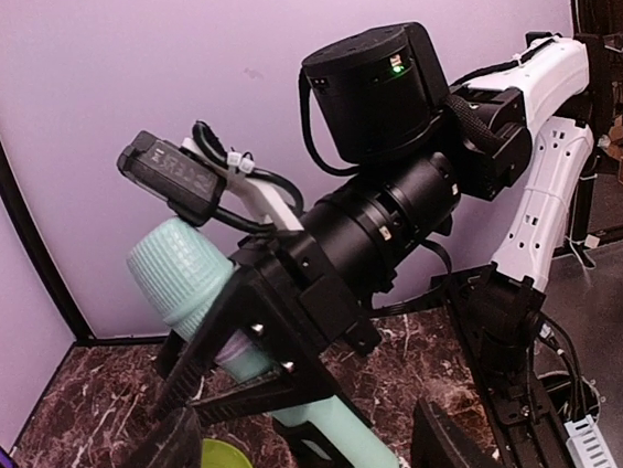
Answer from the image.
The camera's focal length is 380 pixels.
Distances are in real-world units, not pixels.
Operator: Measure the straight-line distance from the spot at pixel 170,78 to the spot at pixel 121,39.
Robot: 10.2cm
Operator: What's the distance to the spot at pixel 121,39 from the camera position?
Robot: 45.4cm
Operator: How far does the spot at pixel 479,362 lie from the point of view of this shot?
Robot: 44.8cm
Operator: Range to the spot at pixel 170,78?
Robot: 48.5cm
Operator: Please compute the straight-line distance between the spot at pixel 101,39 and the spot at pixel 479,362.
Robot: 70.3cm
